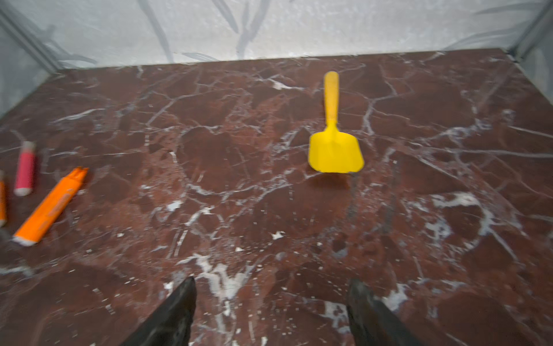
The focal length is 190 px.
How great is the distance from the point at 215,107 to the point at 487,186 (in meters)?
0.43

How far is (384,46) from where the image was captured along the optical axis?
17.62 inches

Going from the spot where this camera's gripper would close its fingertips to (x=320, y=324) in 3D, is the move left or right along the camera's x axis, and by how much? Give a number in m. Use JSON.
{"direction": "right", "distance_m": 0.052}

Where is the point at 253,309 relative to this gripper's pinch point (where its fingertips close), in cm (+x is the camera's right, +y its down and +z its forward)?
(-1.5, 8.3, 11.2)

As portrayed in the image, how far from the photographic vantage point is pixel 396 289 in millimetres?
201

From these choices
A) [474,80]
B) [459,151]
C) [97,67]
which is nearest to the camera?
[459,151]

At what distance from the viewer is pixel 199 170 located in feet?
1.02

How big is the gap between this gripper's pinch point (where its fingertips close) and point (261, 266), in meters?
0.14

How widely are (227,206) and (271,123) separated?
161 mm

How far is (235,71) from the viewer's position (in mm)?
452

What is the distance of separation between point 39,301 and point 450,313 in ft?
1.50

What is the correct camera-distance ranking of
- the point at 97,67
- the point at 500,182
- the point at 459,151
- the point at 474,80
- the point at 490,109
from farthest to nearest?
the point at 97,67 → the point at 474,80 → the point at 490,109 → the point at 459,151 → the point at 500,182

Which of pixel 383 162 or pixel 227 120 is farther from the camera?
pixel 227 120

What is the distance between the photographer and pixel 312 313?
0.20 meters

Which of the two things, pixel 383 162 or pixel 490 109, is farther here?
pixel 490 109

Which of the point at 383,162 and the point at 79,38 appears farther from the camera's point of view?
the point at 79,38

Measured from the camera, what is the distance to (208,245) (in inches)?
9.72

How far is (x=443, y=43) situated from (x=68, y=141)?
32.10 inches

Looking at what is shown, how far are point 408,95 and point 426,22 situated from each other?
192 mm

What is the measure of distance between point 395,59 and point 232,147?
378mm

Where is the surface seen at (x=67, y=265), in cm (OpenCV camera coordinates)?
(-26.5, 11.2, 25.6)

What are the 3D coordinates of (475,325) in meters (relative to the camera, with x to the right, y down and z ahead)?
(0.191, 0.130, 0.180)

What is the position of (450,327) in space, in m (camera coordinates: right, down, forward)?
(0.169, 0.133, 0.180)

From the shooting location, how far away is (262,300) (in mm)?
209

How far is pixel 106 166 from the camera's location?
342 millimetres

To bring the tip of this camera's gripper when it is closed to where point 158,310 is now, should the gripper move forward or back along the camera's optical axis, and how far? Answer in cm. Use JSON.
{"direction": "back", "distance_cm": 2.3}

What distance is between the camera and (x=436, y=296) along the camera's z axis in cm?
19.4
